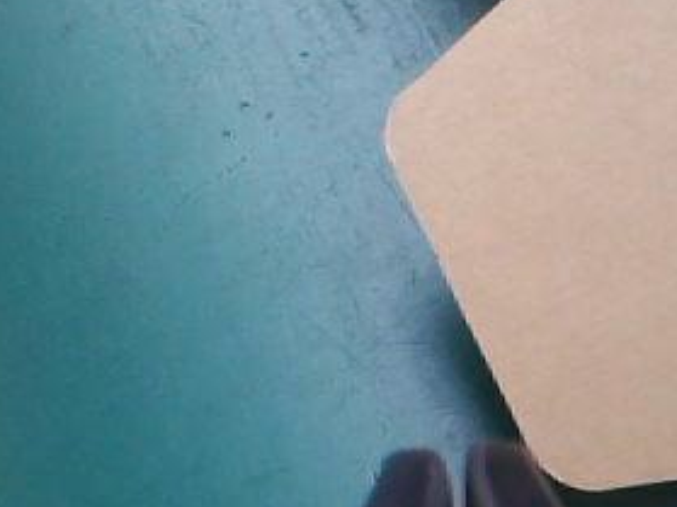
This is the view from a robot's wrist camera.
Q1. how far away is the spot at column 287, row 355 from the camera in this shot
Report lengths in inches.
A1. 15.6in

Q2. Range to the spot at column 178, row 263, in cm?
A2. 41.7cm

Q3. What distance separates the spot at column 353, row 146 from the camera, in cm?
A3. 42.7cm

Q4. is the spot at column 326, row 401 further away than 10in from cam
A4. yes

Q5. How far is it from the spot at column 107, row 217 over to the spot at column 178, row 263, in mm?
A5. 32mm

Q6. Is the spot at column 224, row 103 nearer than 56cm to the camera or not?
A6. yes

